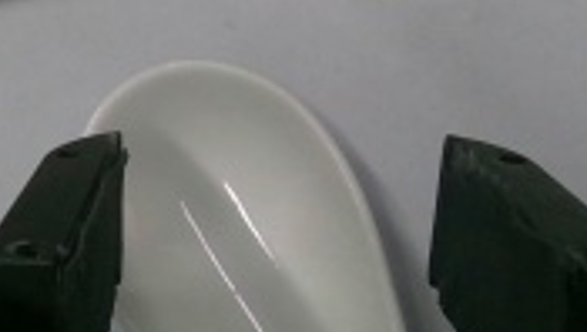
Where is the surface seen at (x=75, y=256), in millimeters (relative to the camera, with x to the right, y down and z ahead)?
(-21, 9, 70)

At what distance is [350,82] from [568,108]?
0.037m

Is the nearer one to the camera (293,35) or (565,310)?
(565,310)

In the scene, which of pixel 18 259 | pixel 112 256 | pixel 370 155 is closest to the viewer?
pixel 18 259

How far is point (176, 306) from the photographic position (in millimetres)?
99

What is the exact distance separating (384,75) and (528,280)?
0.067 m

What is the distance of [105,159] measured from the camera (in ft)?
0.289

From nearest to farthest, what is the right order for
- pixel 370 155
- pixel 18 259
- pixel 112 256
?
pixel 18 259 → pixel 112 256 → pixel 370 155

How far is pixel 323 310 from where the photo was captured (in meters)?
0.096

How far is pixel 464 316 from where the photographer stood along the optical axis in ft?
0.291

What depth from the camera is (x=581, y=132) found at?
0.128 meters

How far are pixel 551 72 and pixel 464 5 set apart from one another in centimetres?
2.0

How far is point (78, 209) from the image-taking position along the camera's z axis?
2.95 inches

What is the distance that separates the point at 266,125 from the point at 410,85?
0.035 metres

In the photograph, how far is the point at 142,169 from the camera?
0.366 feet

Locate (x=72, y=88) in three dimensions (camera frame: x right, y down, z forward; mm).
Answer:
(-44, -15, 140)

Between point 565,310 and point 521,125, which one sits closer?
point 565,310

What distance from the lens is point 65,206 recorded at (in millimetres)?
76

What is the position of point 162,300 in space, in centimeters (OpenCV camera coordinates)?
(-1.8, 1.8, 10.0)

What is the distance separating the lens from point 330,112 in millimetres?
133

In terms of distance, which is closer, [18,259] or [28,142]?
[18,259]

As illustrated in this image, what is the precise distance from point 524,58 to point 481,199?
0.058m

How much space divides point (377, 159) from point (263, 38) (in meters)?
0.034
